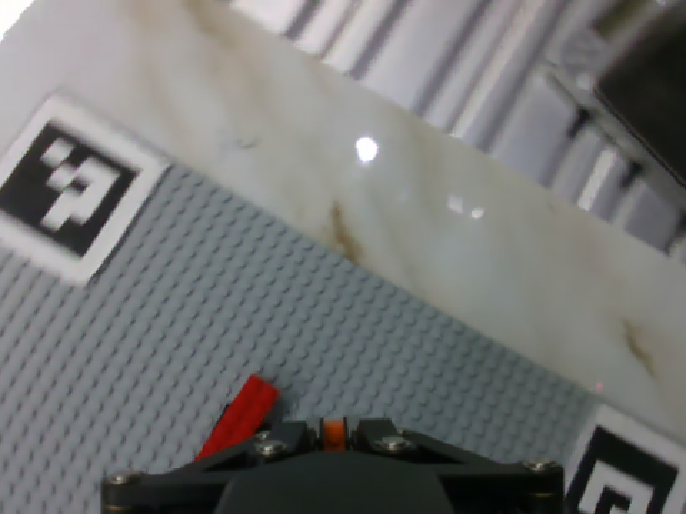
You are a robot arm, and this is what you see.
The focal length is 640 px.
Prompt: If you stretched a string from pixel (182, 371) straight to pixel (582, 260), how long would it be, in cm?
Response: 21.4 cm

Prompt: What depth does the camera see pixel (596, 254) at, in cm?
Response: 34.7 cm

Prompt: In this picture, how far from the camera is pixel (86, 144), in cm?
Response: 31.3 cm

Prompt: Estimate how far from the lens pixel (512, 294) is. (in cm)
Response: 33.7 cm

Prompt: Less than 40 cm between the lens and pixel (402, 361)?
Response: yes

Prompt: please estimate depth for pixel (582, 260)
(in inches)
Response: 13.6 in

